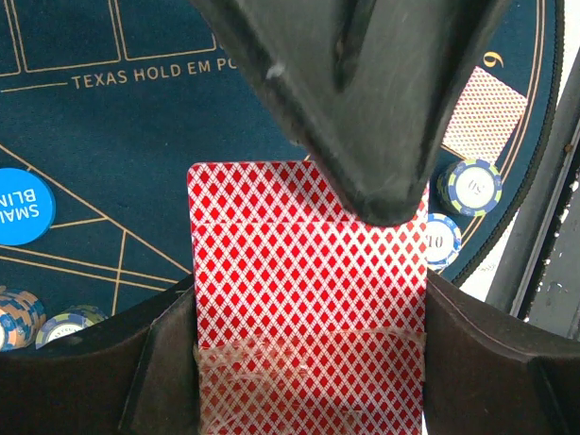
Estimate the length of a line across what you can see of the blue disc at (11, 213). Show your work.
True span ≈ 5.0 cm
Edge pixels: (11, 168), (11, 245)
Span in pixels = 245 - 168 = 77 px
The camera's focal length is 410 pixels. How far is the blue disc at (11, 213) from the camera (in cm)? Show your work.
Distance = focal length × true span / span in pixels = 410 × 5.0 / 77 = 26.6 cm
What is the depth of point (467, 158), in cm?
30.1
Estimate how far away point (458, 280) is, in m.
0.306
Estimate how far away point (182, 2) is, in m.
0.271
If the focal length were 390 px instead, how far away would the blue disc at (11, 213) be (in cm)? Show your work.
Distance = focal length × true span / span in pixels = 390 × 5.0 / 77 = 25.3 cm
